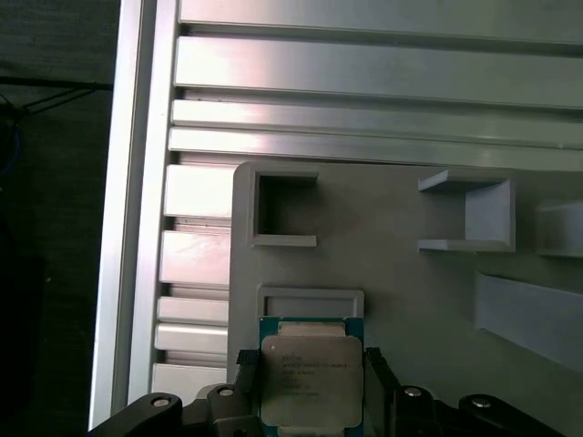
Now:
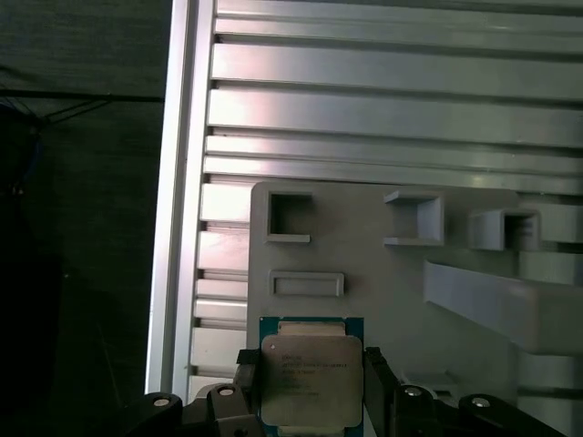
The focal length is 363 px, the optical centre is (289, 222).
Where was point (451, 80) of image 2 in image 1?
[508, 23]
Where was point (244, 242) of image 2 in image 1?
[224, 246]
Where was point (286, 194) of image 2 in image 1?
[281, 176]
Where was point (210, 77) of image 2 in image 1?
[179, 20]
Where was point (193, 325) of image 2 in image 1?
[154, 360]
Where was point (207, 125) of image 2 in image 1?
[174, 85]
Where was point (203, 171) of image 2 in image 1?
[169, 148]
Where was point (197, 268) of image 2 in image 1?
[159, 281]
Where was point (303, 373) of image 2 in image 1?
moved
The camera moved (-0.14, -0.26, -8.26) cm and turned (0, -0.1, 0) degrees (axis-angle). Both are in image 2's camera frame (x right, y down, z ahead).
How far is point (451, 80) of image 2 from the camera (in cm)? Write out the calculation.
Same point in image 1: (508, 23)
Lens distortion: small
With the camera's turn undone = (508, 23) rotated by (0, 0.1, 0) degrees = (509, 23)
Parallax in x = 509 − 451 = 58 px
Pixels from centre = 509 − 289 = 220 px
Depth = (focal length × move right − pixels from centre × move ahead) / parallax = (363 × (-0.14) − 220 × (-8.26)) / 58 = (-50.82 − (-1817.2)) / 58 = 1766.38 / 58 = 30.5 cm
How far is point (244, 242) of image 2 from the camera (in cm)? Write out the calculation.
Same point in image 1: (224, 246)
Lens distortion: small
With the camera's turn undone = (224, 246) rotated by (0, 0.1, 0) degrees = (225, 246)
Parallax in x = 225 − 244 = -19 px
Pixels from centre = 225 − 289 = -64 px
Depth = (focal length × move right − pixels from centre × move ahead) / parallax = (363 × (-0.14) − (-64) × (-8.26)) / (-19) = (-50.82 − 528.64) / (-19) = -579.46 / (-19) = 30.5 cm
